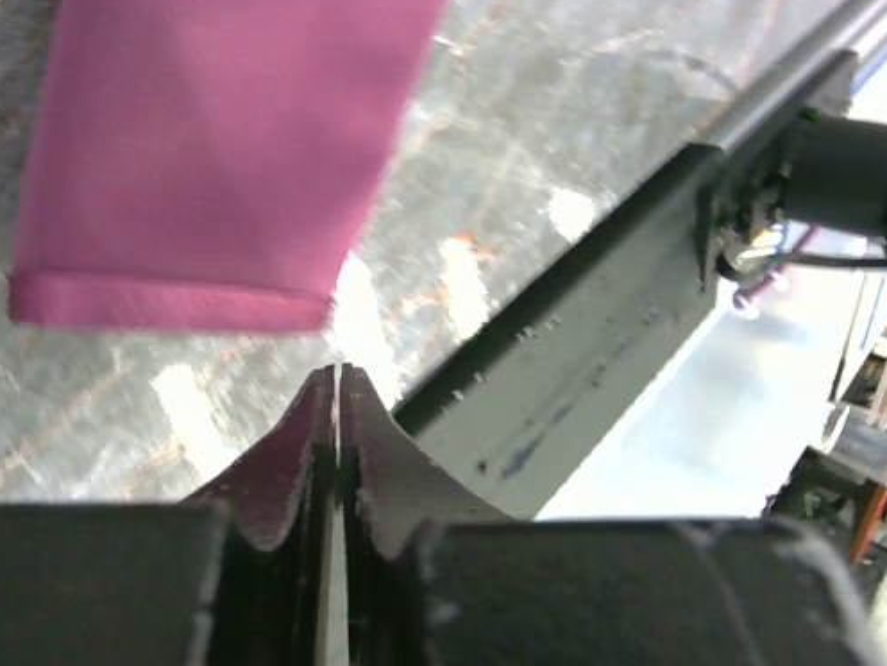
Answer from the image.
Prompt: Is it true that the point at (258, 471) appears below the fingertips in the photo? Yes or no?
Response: yes

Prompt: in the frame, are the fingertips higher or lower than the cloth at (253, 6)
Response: lower

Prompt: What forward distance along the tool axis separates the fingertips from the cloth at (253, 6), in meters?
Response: 0.055 meters

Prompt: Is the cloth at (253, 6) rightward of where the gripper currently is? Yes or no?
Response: no

